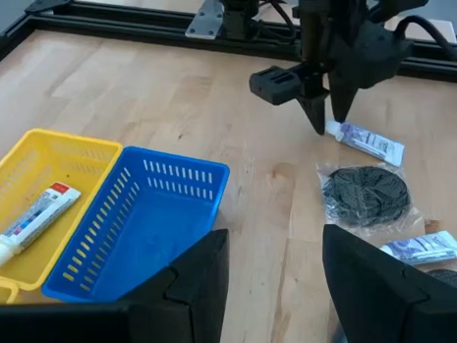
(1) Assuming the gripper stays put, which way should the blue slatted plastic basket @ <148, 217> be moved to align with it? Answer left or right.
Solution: Right
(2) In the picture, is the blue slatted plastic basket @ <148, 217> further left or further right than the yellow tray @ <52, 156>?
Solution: Right
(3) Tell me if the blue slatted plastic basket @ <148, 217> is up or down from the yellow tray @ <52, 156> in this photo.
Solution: Down
